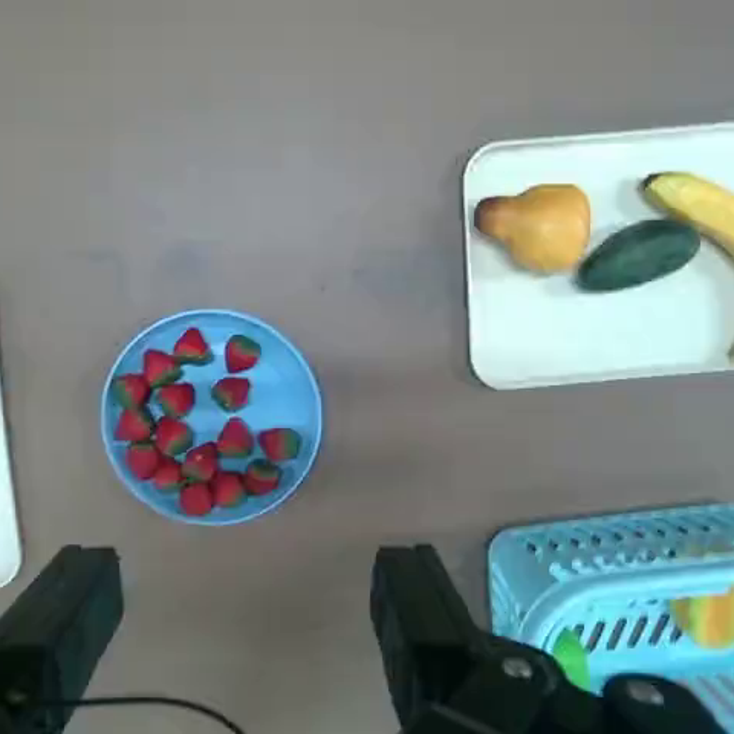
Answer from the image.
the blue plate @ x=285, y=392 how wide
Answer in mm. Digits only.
198
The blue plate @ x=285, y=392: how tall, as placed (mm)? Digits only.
21
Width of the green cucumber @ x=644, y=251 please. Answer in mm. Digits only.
49
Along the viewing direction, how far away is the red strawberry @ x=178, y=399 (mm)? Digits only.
520
